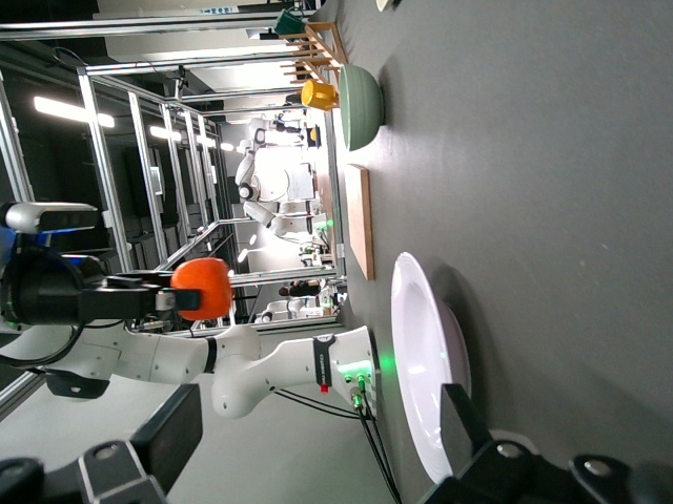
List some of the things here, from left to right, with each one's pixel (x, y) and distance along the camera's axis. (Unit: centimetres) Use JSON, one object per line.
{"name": "dark green cup", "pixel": [286, 23], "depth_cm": 113.7}
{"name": "yellow mug", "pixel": [314, 93], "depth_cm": 103.6}
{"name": "wooden dish rack", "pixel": [317, 59], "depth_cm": 111.5}
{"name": "wooden board", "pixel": [357, 179], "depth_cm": 90.3}
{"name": "green bowl", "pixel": [361, 98], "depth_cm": 58.2}
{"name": "white plate", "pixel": [429, 347], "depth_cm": 45.0}

